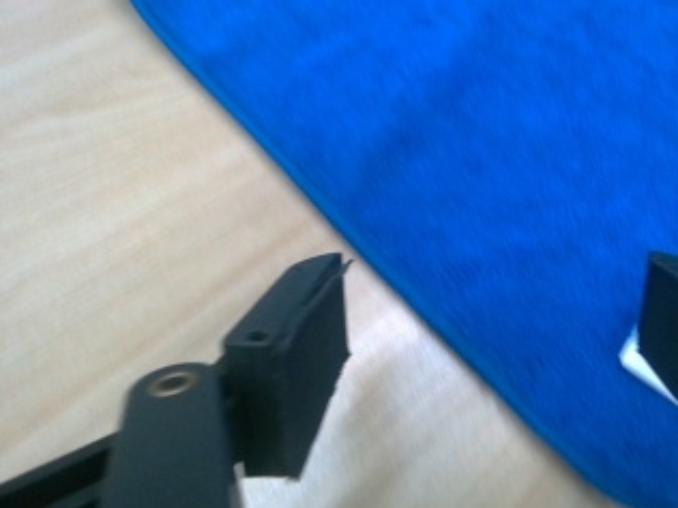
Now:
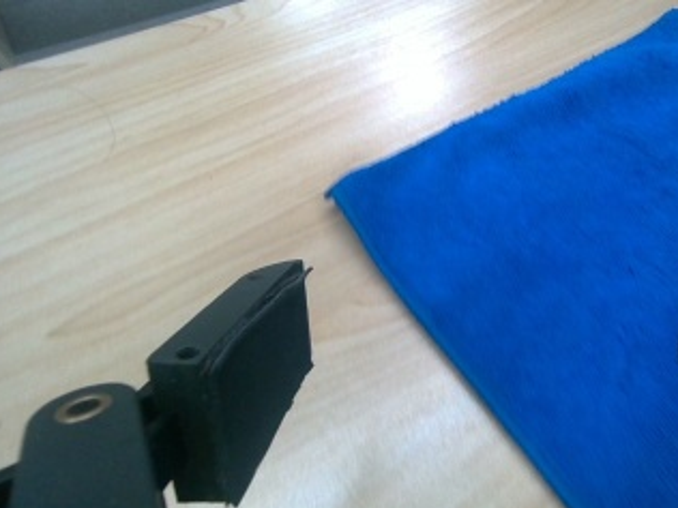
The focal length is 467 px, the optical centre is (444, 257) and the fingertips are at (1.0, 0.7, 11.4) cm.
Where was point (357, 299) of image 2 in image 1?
[132, 70]
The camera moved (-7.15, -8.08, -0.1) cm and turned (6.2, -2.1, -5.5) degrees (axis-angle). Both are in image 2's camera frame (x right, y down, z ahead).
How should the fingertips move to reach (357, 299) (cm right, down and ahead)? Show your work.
In image 1: (132, 70)
Lens distortion: small
Corrected for the turn = (132, 70) rotated by (-6.2, 2.1, 5.5) degrees = (183, 104)
Parallax in y = 104 - 299 = -195 px
Pixels from centre = 104 - 257 = -153 px
Depth = (focal length × move down - pixels from centre × move ahead) / parallax = (467 × (-8.08) - (-153) × (-0.1)) / (-195) = (-3773.36 - 15.3) / (-195) = -3788.66 / (-195) = 19.4 cm
Right of the camera = (x - centre x) × depth / focal length = (357 - 444) × 19.4 / 467 = -3.6 cm
Down from the camera = (y - centre y) × depth / focal length = (299 - 257) × 19.4 / 467 = 1.7 cm
Offset = (right, down, depth) - fingertips = (-3.6, 1.7, 19.4) - (1.0, 0.7, 11.4) = (-4.6, 1.0, 8.0) cm
If I closed now, would that point be between the fingertips? no
